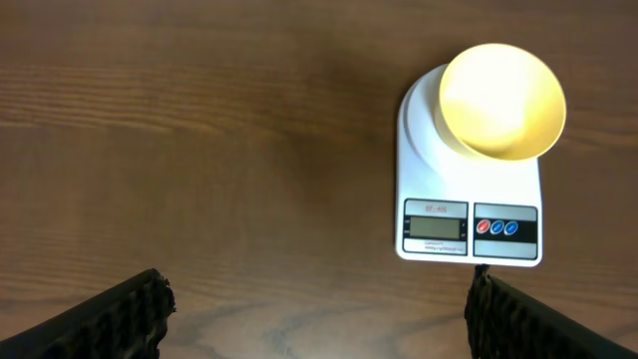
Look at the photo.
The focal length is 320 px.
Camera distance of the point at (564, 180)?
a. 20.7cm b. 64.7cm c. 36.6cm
c.
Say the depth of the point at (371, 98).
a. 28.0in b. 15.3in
b.
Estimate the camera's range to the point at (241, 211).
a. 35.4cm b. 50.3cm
a.
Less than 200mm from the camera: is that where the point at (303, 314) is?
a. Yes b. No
b.
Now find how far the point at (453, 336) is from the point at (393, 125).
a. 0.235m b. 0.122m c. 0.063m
a.
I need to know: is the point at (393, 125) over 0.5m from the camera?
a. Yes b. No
b.
